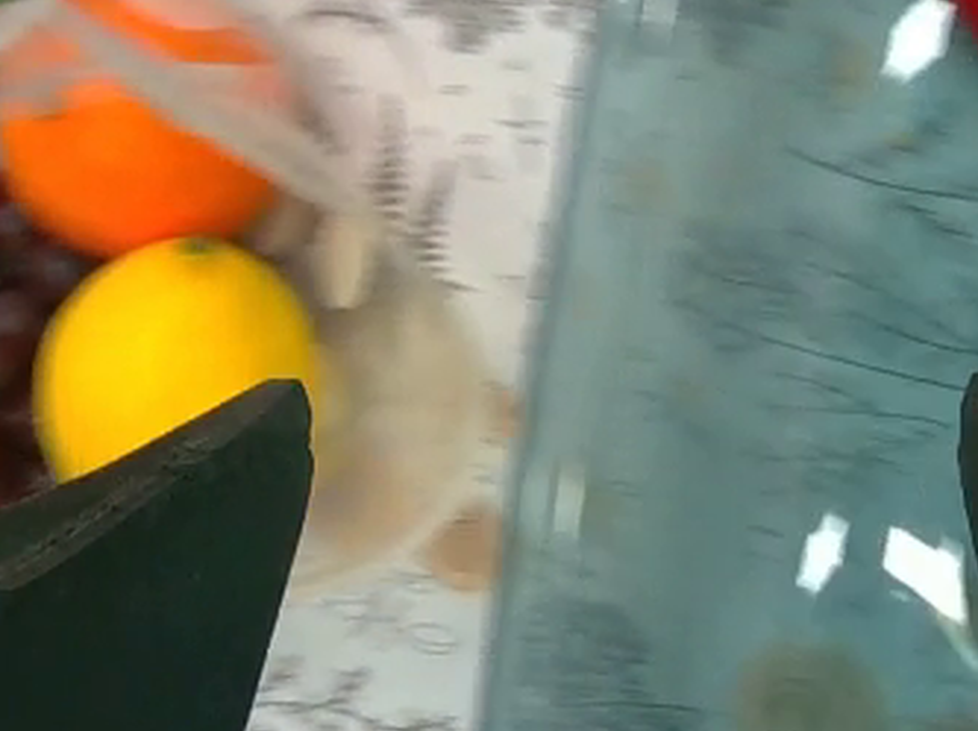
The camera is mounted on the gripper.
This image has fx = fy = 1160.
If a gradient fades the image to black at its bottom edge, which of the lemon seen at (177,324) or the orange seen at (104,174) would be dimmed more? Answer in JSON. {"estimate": "the lemon"}
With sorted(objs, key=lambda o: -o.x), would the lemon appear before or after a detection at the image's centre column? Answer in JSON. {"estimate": "after"}
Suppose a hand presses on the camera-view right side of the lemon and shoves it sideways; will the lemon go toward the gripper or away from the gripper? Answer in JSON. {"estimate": "away from the gripper"}
